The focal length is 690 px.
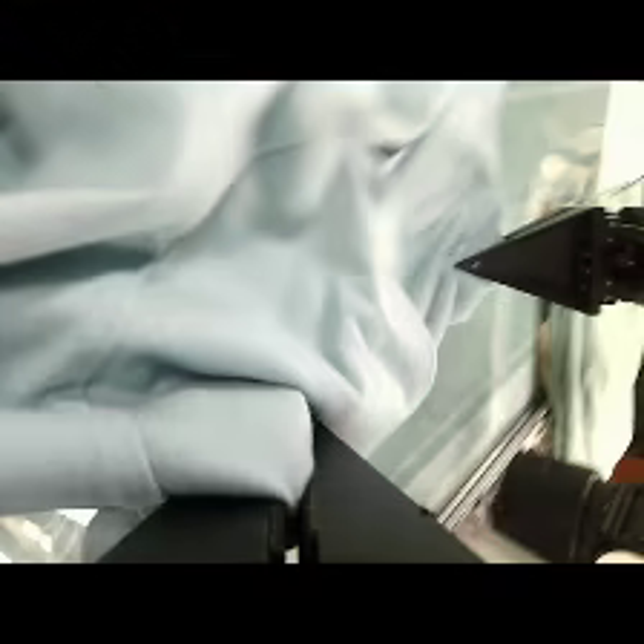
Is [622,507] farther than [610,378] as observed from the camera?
No

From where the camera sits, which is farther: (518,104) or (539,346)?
(539,346)

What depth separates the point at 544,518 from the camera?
0.58m

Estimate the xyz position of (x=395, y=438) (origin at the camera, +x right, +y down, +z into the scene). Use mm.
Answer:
(65, 71, 466)

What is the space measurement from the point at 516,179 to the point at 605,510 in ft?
0.93

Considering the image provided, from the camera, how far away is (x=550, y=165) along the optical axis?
0.63m

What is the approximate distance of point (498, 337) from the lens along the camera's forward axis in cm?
60.0

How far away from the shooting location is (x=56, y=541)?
240 millimetres

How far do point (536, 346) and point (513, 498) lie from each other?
16.8 cm

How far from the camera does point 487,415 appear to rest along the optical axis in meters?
0.61

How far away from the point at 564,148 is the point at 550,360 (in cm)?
21.0

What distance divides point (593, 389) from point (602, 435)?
80 millimetres

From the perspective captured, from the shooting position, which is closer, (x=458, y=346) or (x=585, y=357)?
(x=458, y=346)

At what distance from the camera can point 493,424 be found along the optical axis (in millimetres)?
632

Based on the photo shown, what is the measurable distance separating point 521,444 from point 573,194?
254mm

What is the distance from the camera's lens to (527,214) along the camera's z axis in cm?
59.7

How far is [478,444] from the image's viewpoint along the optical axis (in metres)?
0.61

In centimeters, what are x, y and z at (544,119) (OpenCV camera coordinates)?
(21.2, -18.6, 59.9)

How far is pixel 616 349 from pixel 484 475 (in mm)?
231

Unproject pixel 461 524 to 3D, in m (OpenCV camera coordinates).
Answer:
(0.131, 0.155, 0.557)

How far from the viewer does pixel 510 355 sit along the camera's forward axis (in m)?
0.64
